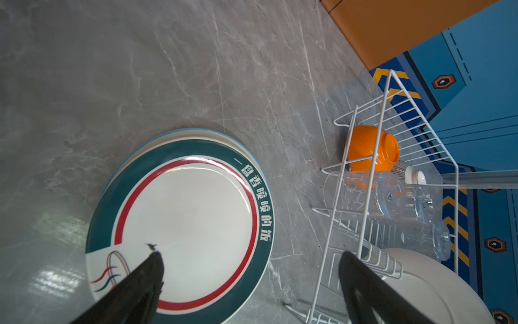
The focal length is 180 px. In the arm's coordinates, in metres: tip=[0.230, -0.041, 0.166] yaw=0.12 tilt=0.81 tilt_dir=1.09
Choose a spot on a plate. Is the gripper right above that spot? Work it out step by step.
Plate: pixel (186, 196)
Spot straight below the gripper: (187, 223)
Error right in the image ≈ -0.004 m
Error up in the image ≈ 0.030 m
Image right, in the arm's axes = (cos(yaw), sin(yaw)) = (cos(0.12), sin(0.12)) = (0.993, 0.120)
Image up, in the arm's axes = (-sin(yaw), cos(yaw)) = (-0.120, 0.993)
Move = error right × image right + error up × image up = -0.004 × (0.993, 0.120) + 0.030 × (-0.120, 0.993) = (-0.008, 0.029) m
Goal = tip + move = (0.230, -0.041) + (-0.008, 0.029) = (0.222, -0.012) m
Length of the move = √((-0.008)² + 0.029²) = 0.030 m
Lined up (within 0.02 m)? 0.030 ≥ 0.02, so no
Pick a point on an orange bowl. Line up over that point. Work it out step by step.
Orange bowl: pixel (364, 134)
Spot straight below the gripper: (187, 223)
Error right in the image ≈ 0.314 m
Error up in the image ≈ 0.139 m
Image right, in the arm's axes = (cos(yaw), sin(yaw)) = (cos(0.12), sin(0.12)) = (0.993, 0.120)
Image up, in the arm's axes = (-sin(yaw), cos(yaw)) = (-0.120, 0.993)
Move = error right × image right + error up × image up = 0.314 × (0.993, 0.120) + 0.139 × (-0.120, 0.993) = (0.295, 0.176) m
Goal = tip + move = (0.230, -0.041) + (0.295, 0.176) = (0.525, 0.135) m
Length of the move = √(0.295² + 0.176²) = 0.344 m
Lined up to begin with (within 0.02 m)? 0.344 ≥ 0.02, so no
